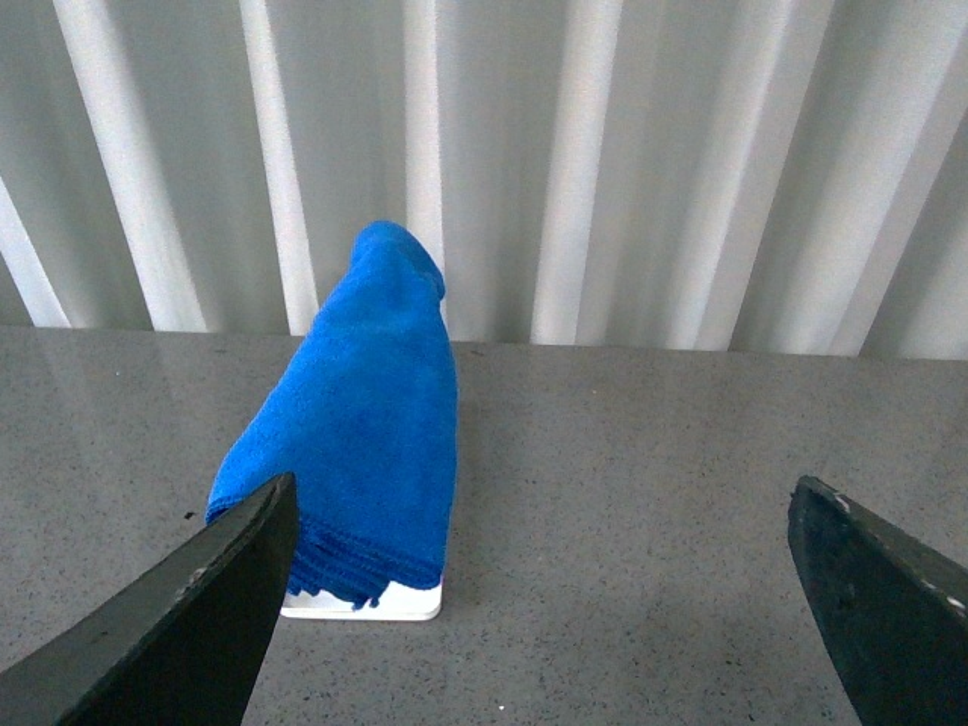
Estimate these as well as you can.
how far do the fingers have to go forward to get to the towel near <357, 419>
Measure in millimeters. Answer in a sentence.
The fingertips would come level with the towel near <357, 419> after a forward move of 186 millimeters.

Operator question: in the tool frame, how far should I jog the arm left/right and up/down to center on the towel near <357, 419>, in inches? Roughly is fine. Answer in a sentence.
Move the gripper 3 inches to the left and 4 inches down.

